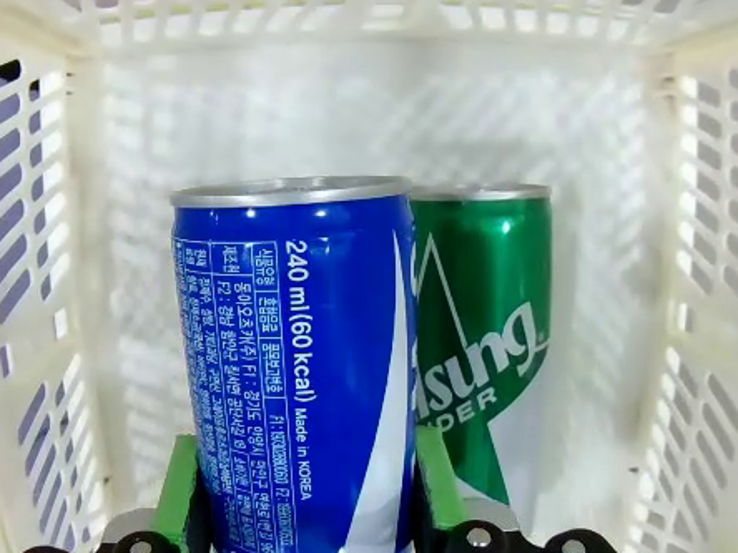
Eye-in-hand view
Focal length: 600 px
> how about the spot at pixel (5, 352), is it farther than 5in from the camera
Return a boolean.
true
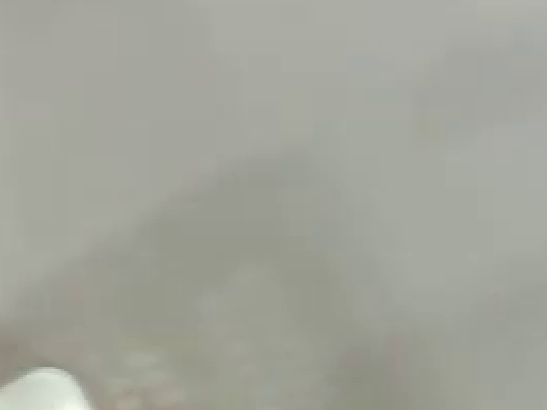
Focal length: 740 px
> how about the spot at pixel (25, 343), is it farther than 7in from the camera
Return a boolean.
true
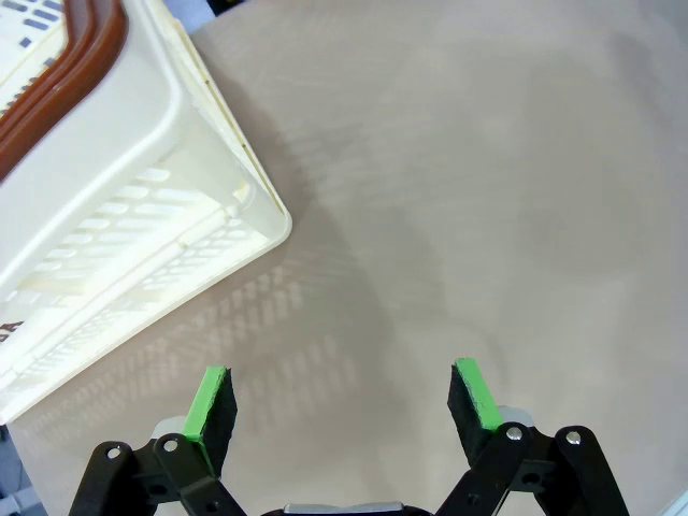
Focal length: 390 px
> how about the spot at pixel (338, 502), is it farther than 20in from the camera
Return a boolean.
false
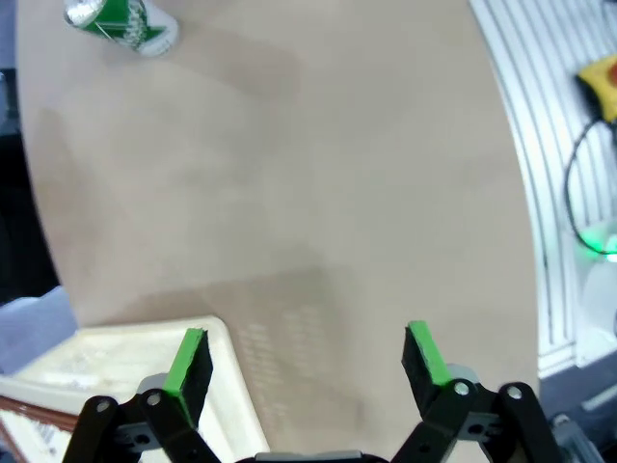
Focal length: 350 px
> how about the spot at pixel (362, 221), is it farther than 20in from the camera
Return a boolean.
false
